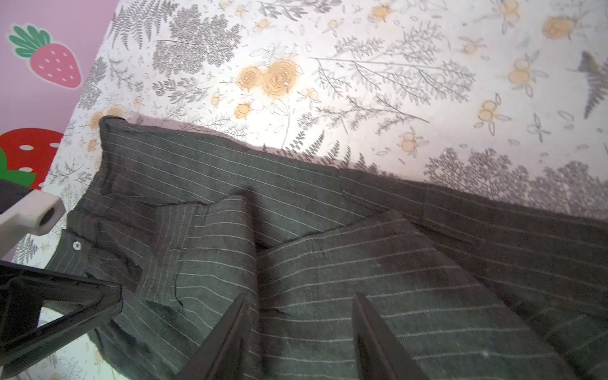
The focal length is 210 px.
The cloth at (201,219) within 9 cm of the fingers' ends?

no

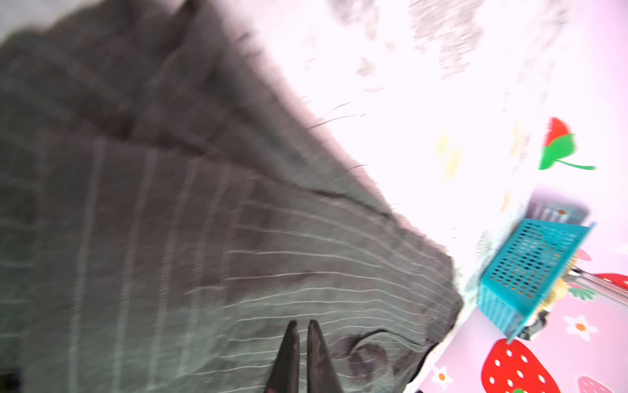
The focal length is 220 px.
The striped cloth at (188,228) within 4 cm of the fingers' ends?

no

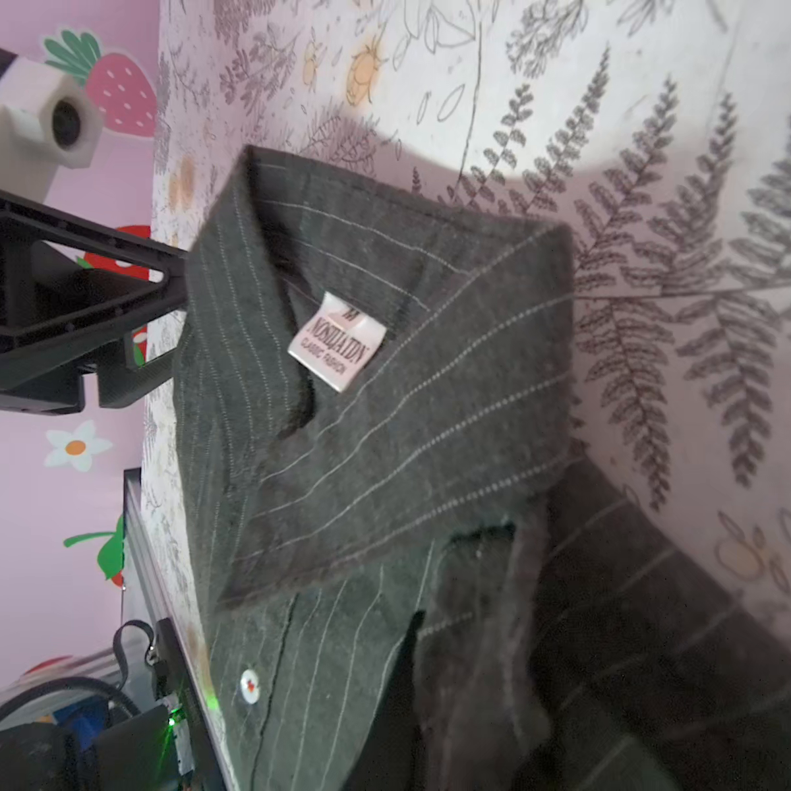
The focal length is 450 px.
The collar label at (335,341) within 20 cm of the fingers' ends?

yes

